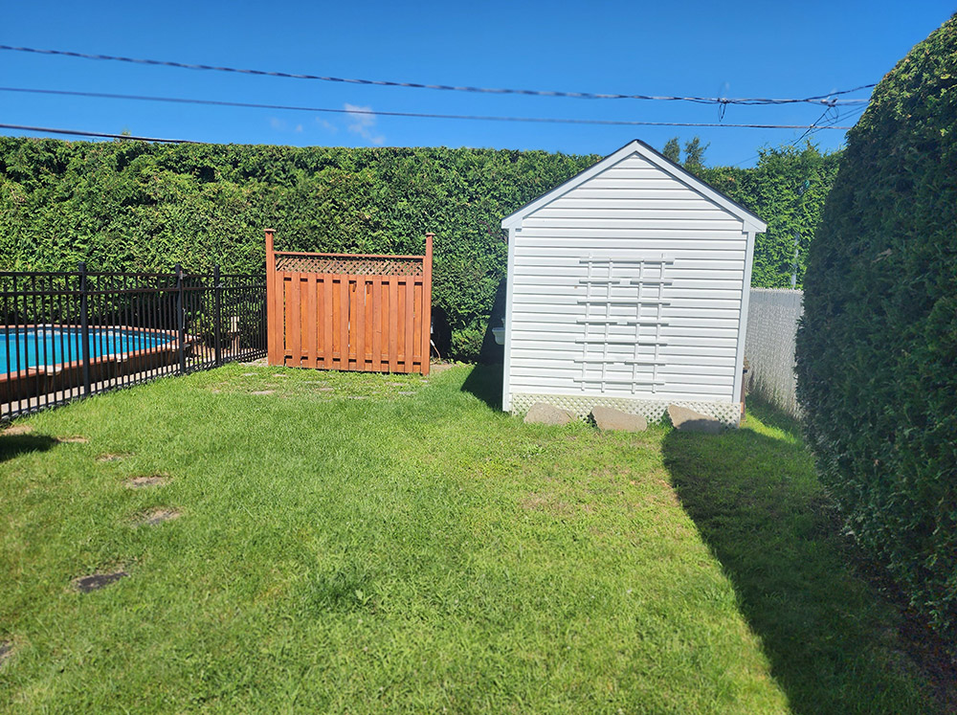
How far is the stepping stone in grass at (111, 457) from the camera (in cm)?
518.8
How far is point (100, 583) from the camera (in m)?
3.21
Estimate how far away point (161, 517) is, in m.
4.01
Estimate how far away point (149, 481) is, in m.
4.66
